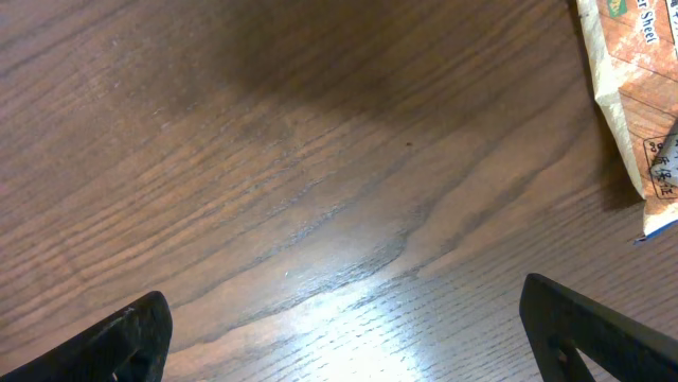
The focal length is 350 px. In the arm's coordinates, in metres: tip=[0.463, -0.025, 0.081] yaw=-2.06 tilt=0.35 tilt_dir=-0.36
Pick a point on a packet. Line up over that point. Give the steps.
Packet: at (629, 27)
Going straight down, the gripper lands at: (344, 242)
Gap right in the image ≈ 0.120 m
Gap up in the image ≈ 0.100 m
Image right, in the arm's axes = (cos(yaw), sin(yaw)) = (cos(-2.06), sin(-2.06)) = (-0.470, -0.883)
Image up, in the arm's axes = (-sin(yaw), cos(yaw)) = (0.883, -0.470)
Move = gap right × image right + gap up × image up = 0.120 × (-0.470, -0.883) + 0.100 × (0.883, -0.470) = (0.032, -0.153) m
Goal = tip + move = (0.463, -0.025) + (0.032, -0.153) = (0.495, -0.178) m
Distance to move = √(0.032² + (-0.153)²) = 0.156 m
Already lined up (within 0.02 m)? 0.156 ≥ 0.02, so no
